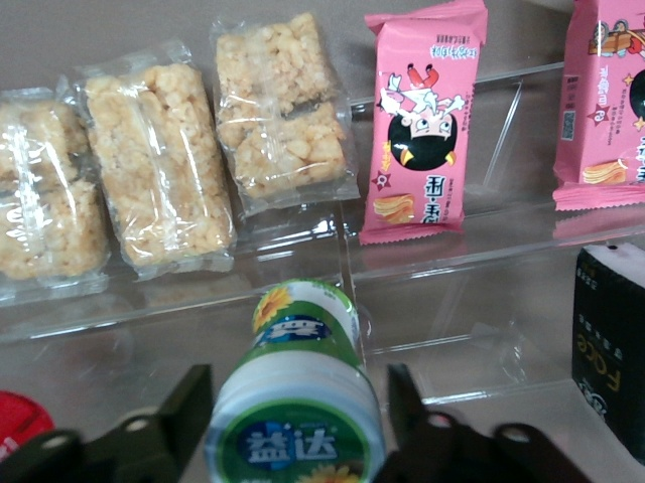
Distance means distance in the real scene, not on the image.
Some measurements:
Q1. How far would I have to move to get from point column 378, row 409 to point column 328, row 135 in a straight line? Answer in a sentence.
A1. The 3D distance between point column 378, row 409 and point column 328, row 135 comes to 0.138 m.

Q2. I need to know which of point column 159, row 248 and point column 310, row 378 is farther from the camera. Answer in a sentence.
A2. For point column 159, row 248 versus point column 310, row 378, the deeper object is point column 159, row 248.

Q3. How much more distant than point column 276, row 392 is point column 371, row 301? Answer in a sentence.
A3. The offset in depth of point column 371, row 301 relative to point column 276, row 392 is 0.172 m.

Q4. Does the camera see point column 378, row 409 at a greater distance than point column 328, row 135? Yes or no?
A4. No.

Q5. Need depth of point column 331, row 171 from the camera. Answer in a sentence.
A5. The depth of point column 331, row 171 is 0.204 m.

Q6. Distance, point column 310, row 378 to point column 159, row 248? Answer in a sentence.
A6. Between point column 310, row 378 and point column 159, row 248, the distance is 0.148 m.

